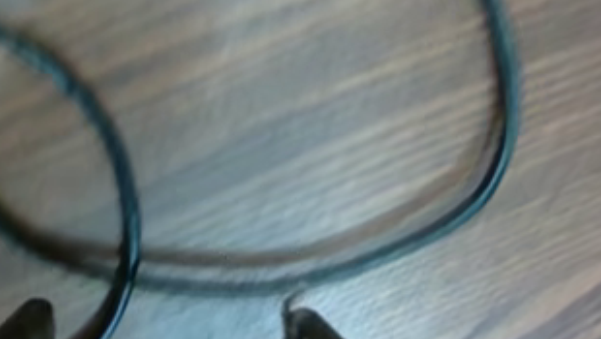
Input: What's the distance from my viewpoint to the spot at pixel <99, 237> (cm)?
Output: 17.9
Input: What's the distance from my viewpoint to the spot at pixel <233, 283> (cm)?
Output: 19.5
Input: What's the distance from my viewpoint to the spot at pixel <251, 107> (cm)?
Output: 18.0
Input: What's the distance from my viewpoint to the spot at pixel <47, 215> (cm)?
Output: 17.2
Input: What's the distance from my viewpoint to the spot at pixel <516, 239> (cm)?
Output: 21.7
